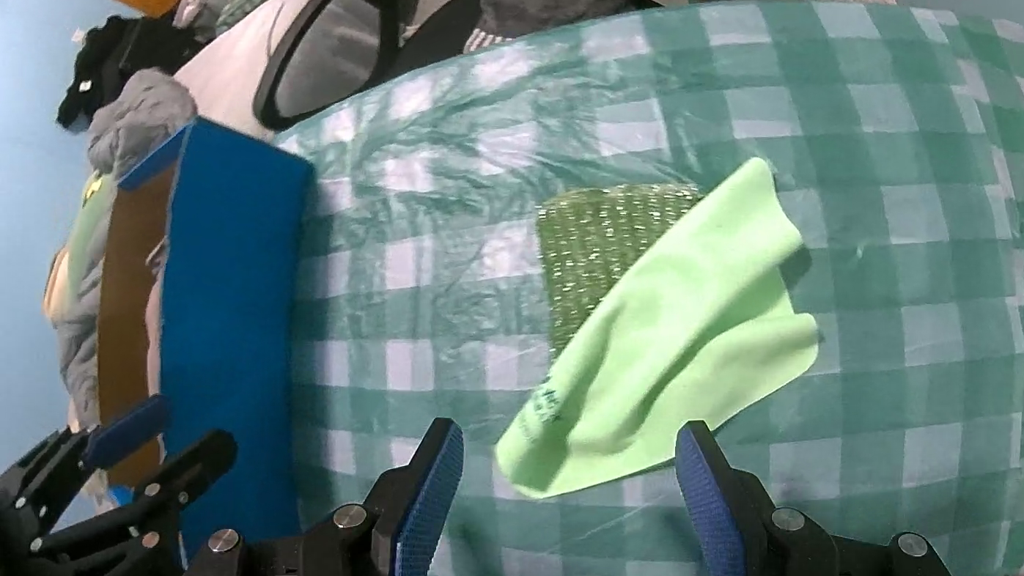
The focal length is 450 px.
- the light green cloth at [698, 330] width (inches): 3.1
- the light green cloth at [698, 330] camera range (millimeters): 181
